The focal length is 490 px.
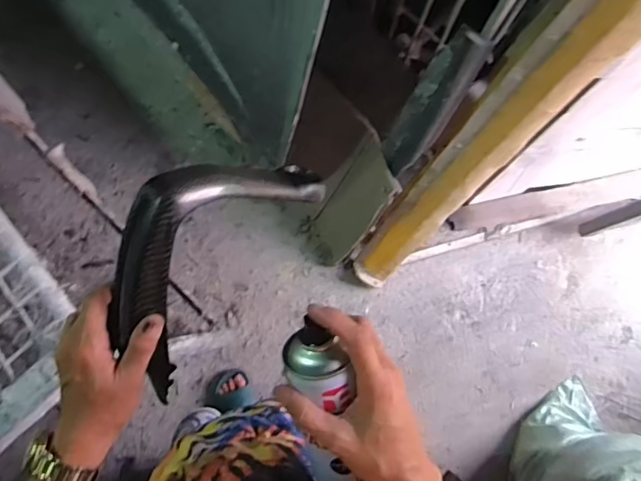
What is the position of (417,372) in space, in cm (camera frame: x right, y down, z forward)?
(30.0, 41.1, 151.4)

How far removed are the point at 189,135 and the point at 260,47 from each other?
0.505 metres

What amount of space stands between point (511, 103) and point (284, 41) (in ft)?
1.757

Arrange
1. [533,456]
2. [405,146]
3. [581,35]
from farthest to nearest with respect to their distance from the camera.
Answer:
[533,456] > [405,146] > [581,35]

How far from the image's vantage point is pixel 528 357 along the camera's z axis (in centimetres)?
152.7

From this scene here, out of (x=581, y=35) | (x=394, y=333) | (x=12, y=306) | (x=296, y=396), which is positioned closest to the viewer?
(x=296, y=396)

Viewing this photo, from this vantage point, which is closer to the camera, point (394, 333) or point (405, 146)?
point (405, 146)

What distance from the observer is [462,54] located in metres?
0.922

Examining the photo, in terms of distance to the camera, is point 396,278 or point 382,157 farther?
point 396,278

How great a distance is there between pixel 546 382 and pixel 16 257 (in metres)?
1.448

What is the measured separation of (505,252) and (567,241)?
20.5 cm

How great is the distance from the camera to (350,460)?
0.360m

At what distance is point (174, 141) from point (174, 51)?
0.976 feet

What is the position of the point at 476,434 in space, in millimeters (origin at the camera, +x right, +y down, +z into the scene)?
(470, 584, 1470)

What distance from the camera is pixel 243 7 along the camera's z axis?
3.971ft

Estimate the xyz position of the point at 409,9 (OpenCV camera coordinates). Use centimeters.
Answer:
(18.7, -48.6, 102.3)

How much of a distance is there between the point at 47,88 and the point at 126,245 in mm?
1545

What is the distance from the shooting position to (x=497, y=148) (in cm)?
100.4

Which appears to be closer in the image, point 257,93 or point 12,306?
point 12,306

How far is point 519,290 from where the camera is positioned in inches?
61.42

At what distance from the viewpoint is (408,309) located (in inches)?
60.93

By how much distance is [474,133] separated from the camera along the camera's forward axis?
1.007 metres

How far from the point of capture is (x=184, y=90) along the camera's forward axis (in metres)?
1.641
